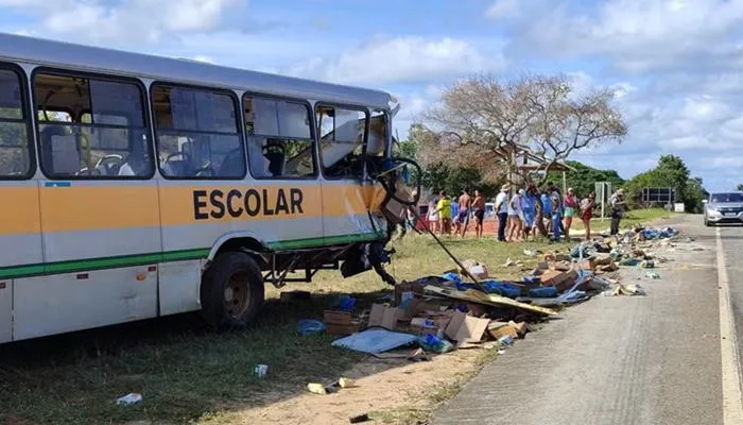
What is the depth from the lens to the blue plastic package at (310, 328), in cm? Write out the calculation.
Edge pixels: (297, 327), (324, 327)
True size across the view ~ 31.7 cm
Size in pixels = 324 - 297 = 27 px
Focal length ~ 820 px
Distance from the camera = focal length * true size / size in pixels = 820 * 31.7 / 27 = 962.7 cm
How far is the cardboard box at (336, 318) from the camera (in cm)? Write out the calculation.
Edge pixels: (323, 315), (354, 317)
True size across the view ~ 35.4 cm
Size in pixels = sqrt((354 - 323)**2 + (317 - 315)**2) = 31 px
Distance from the camera = focal length * true size / size in pixels = 820 * 35.4 / 31 = 936.4 cm
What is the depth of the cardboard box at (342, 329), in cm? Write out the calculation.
Edge pixels: (325, 329), (358, 329)
True size across the view ~ 38.2 cm
Size in pixels = 358 - 325 = 33 px
Distance from the camera = focal length * true size / size in pixels = 820 * 38.2 / 33 = 949.2 cm
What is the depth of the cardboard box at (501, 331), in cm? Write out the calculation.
Edge pixels: (487, 330), (519, 329)
True size across the view ~ 36.5 cm
Size in pixels = sqrt((519 - 487)**2 + (330 - 329)**2) = 32 px
Distance from the camera = focal length * true size / size in pixels = 820 * 36.5 / 32 = 935.3 cm
